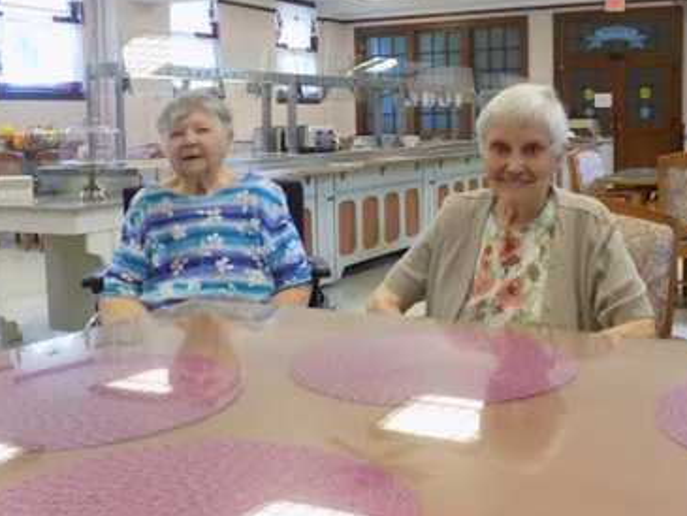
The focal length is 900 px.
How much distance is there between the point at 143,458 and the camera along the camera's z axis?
1086 mm

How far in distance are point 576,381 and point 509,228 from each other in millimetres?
767

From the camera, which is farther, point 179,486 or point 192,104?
point 192,104

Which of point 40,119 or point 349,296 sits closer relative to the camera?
point 349,296

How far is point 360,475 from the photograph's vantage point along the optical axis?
1.01 metres

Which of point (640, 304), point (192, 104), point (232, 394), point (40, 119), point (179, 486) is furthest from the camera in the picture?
point (40, 119)

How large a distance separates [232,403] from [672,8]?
11210 millimetres

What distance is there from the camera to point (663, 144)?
37.2 ft

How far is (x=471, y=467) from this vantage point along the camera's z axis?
1027 mm

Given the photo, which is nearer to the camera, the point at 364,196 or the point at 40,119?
the point at 364,196

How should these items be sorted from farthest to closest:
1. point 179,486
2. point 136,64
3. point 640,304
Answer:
point 136,64, point 640,304, point 179,486

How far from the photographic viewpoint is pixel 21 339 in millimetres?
4526

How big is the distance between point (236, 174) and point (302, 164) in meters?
2.77

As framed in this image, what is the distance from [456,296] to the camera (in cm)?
209

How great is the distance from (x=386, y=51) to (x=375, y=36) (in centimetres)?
27

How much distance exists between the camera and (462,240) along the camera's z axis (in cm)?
213

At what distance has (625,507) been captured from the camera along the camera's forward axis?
2.99ft

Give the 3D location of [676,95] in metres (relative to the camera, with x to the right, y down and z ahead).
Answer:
(4.23, -2.07, 11.20)

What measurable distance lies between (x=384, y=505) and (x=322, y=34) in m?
11.9

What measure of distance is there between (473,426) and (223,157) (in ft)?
5.25

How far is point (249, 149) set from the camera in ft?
22.0

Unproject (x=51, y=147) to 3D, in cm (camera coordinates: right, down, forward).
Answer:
(-215, -82, 665)

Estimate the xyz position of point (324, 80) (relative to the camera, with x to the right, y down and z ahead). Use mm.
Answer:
(-116, -1115, 5571)
